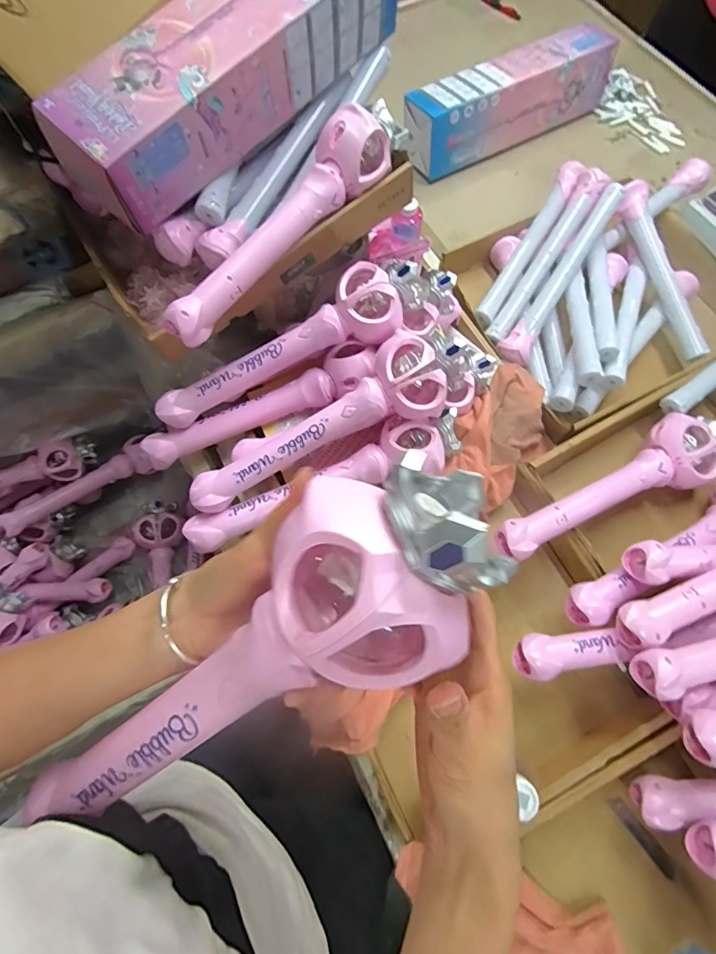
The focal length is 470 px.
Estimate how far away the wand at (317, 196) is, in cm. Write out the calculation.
Edge pixels: (378, 122), (187, 347)
True size ≈ 32.7 cm
Size in the image = √((378 - 187)² + (347 - 122)²) = 295 px
Depth = focal length · true size / size in the image = 470 · 32.7 / 295 = 52.1 cm
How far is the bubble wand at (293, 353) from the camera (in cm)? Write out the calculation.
Edge pixels: (169, 427), (390, 275)
True size ≈ 33.9 cm
Size in the image = √((390 - 169)² + (427 - 275)²) = 268 px
Depth = focal length · true size / size in the image = 470 · 33.9 / 268 = 59.5 cm
